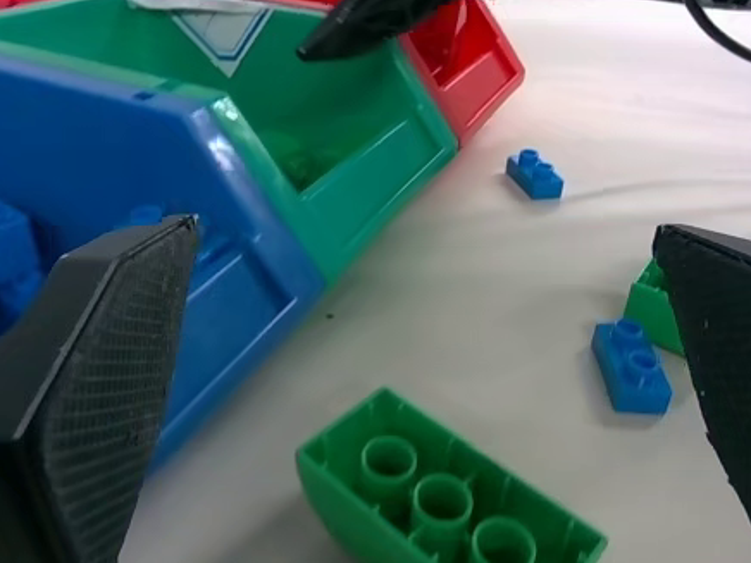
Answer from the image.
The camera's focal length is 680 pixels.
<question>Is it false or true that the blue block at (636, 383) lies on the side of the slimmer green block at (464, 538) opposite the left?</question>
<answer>true</answer>
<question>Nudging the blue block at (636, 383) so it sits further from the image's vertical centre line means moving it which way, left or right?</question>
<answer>right</answer>
